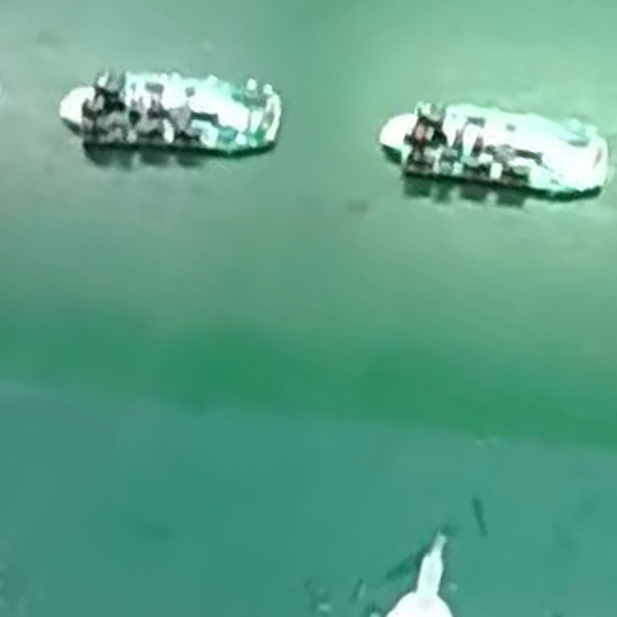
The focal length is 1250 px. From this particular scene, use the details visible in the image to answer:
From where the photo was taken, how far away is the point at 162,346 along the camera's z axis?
19.31 inches

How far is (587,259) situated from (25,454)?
0.785 feet

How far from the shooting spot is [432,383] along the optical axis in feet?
1.579

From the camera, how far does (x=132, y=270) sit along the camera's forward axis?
51.3cm

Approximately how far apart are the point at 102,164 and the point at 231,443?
6.70 inches

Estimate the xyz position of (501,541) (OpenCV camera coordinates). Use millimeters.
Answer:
(67, 81, 440)

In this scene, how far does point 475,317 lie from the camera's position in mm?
498

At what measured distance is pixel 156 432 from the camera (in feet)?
1.544

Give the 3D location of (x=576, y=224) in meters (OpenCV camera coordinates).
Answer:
(0.117, -0.037, 0.542)

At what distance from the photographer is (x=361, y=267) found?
0.516 m

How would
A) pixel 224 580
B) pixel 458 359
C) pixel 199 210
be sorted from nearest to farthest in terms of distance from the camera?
1. pixel 224 580
2. pixel 458 359
3. pixel 199 210

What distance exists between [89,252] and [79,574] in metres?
0.142

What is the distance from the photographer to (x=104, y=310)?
50.3 cm

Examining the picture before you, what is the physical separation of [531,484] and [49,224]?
0.232m

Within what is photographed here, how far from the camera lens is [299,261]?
0.516 m

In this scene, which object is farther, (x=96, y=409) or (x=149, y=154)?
(x=149, y=154)

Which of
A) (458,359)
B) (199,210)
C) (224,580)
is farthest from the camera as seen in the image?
(199,210)

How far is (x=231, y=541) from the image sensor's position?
44.9 cm

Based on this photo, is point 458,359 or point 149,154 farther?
point 149,154

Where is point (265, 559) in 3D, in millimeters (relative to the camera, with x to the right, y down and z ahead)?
(-15, 87, 445)

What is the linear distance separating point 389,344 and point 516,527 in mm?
90

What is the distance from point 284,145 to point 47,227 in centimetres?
12.0

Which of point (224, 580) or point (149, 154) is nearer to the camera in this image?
point (224, 580)
